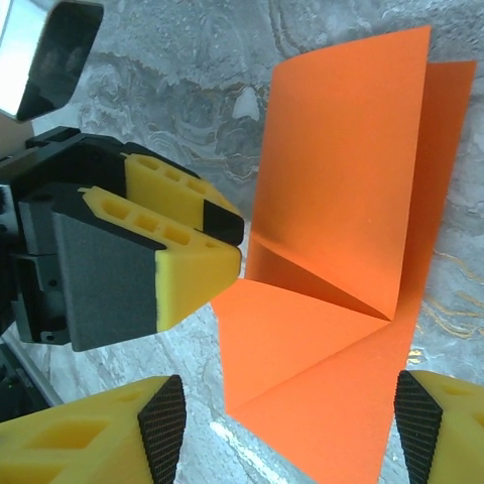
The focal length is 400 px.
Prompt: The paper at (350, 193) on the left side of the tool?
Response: no

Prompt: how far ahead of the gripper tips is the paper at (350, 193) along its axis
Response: 8 cm

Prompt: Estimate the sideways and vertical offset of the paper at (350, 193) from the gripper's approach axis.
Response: right: 3 cm / up: 2 cm

